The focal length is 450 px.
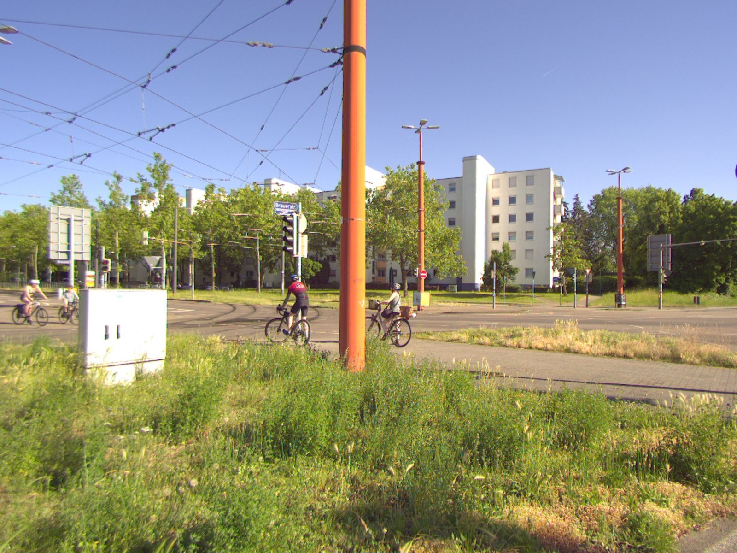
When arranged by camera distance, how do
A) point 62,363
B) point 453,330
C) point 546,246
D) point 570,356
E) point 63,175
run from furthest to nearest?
1. point 546,246
2. point 63,175
3. point 453,330
4. point 570,356
5. point 62,363

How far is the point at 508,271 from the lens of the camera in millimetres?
58681

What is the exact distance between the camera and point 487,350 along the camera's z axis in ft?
34.0

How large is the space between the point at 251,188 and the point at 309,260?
21432 mm

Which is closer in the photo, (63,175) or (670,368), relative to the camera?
(670,368)

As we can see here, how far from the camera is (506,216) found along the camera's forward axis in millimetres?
77112

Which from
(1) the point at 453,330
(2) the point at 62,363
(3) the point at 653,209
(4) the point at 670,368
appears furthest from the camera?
(3) the point at 653,209

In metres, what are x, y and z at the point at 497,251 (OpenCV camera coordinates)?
(17.11, -3.19, 59.65)

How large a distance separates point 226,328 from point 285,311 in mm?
5119

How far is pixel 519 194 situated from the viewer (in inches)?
2793

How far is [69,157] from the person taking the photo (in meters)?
14.8

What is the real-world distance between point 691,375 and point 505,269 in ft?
173

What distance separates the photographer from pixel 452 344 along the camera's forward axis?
11.4 metres

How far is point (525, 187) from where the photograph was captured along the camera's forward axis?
7050 cm

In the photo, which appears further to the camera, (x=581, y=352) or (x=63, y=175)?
(x=63, y=175)

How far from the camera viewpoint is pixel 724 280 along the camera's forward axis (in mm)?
58466

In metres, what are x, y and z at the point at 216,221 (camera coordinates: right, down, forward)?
(-19.55, -6.76, 58.98)

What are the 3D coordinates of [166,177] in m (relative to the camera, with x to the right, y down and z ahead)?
(-20.72, -9.73, 46.98)

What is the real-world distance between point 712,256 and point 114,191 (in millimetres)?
72509

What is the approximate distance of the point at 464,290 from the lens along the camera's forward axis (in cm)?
6299

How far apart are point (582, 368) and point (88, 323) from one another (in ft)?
26.6

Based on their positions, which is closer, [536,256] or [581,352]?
[581,352]

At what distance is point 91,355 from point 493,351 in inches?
305
